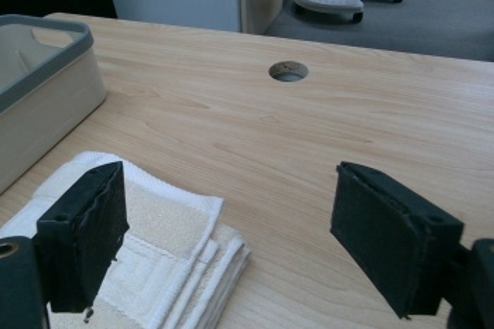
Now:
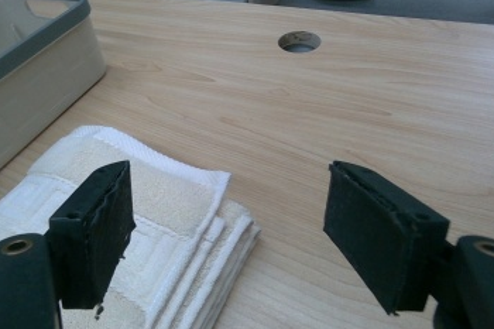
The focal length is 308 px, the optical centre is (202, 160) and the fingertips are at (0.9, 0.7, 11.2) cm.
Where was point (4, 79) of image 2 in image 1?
[12, 107]
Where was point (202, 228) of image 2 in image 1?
[197, 250]
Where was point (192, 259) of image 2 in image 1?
[188, 279]
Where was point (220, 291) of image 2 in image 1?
[214, 309]
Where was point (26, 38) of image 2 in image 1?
[32, 69]
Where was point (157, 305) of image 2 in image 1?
[155, 323]
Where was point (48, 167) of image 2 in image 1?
[53, 191]
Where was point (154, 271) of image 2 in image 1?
[153, 290]
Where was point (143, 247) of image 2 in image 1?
[142, 268]
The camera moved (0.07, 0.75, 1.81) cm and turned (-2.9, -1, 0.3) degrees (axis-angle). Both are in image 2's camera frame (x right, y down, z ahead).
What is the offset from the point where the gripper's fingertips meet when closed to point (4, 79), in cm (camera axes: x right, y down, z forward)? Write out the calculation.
Same point in image 1: (12, 107)
Lens distortion: small
Corrected for the turn = (12, 107) rotated by (2.9, 1, -0.3) degrees = (17, 92)
Shift in x = 17 - 4 = 13 px
Pixels from centre = 17 - 202 = -185 px
Depth = (focal length * move right - pixels from centre * move ahead) / shift = (308 * 0.07 - (-185) * 1.81) / 13 = (21.56 - (-334.85)) / 13 = 356.41 / 13 = 27.4 cm
Right of the camera: about -17.8 cm
Down from the camera: about -7.3 cm
From the fingertips = (right, down, depth) - fingertips = (-17.8, -7.3, 27.4) - (0.9, 0.7, 11.2) = (-18.7, -8.0, 16.2) cm
Between the fingers? no
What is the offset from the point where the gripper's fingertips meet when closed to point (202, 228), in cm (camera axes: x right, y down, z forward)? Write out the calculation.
Same point in image 1: (197, 250)
Lens distortion: small
Corrected for the turn = (197, 250) rotated by (2.9, 1, -0.3) degrees = (203, 233)
Shift in y = 233 - 228 = 5 px, too small to triangulate
Depth by eye: about 18.0 cm
Right of the camera = (x - centre x) * depth / focal length = (202 - 202) * 18.0 / 308 = 0.0 cm
Down from the camera = (y - centre y) * depth / focal length = (228 - 160) * 18.0 / 308 = 4.0 cm
From the fingertips = (right, down, depth) - fingertips = (0.0, 4.0, 18.0) - (0.9, 0.7, 11.2) = (-0.9, 3.3, 6.8) cm
Between the fingers? no
